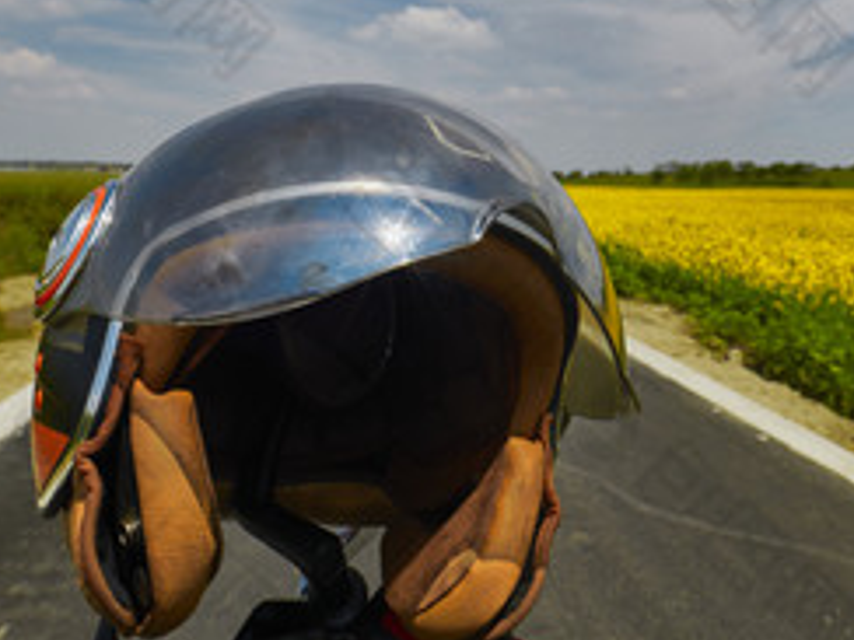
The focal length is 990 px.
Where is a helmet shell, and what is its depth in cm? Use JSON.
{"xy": [309, 232], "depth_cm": 39.0}
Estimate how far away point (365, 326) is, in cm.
51.1
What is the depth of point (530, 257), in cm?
43.9
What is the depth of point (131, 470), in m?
0.430
